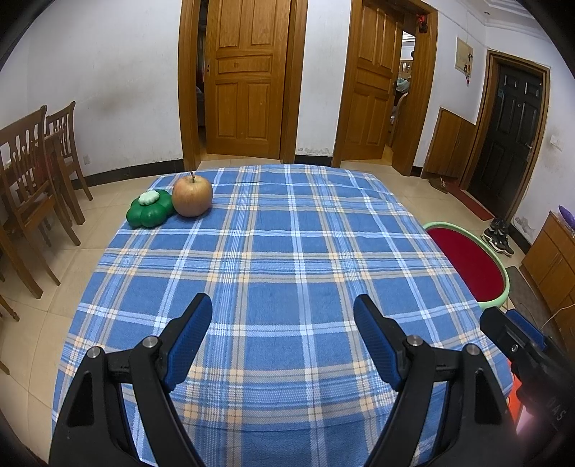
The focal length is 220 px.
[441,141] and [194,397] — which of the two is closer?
[194,397]

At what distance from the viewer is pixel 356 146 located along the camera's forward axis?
2190 mm

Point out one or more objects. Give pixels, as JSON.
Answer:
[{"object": "dark door", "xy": [510, 122]}]

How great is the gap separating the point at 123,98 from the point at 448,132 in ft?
10.61

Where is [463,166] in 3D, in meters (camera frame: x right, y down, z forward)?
(2.312, -0.921, 2.046)

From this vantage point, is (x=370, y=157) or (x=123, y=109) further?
(x=370, y=157)

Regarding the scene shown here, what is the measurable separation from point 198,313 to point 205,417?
11.9 cm

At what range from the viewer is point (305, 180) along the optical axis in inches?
17.97

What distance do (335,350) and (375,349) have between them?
0.12 m

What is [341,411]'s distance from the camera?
14.1 cm

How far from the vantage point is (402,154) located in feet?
6.98

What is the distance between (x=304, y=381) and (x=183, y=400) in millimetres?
108

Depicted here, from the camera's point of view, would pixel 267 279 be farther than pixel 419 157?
No

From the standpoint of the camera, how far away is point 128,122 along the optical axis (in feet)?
4.42

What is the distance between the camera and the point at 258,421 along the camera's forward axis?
0.13 metres

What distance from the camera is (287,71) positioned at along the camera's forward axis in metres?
1.47

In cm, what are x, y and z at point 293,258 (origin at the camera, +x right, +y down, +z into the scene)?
(1.1, 2.7, 28.1)

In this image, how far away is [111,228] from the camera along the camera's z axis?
115.1cm
